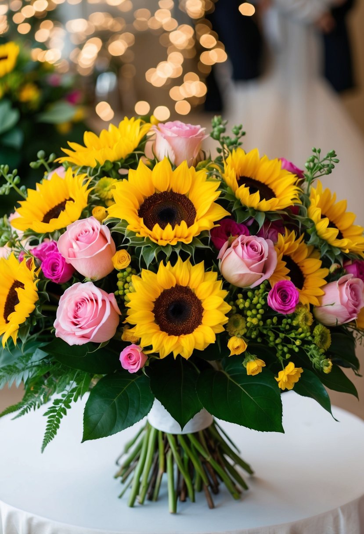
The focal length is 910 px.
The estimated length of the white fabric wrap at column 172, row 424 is 0.07 metres.
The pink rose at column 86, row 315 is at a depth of 0.84 metres.
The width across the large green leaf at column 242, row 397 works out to 0.06 metres.
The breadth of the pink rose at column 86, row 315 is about 0.06 metres.
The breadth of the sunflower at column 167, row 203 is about 0.11 metres.
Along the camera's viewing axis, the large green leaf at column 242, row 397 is 0.89 metres out.
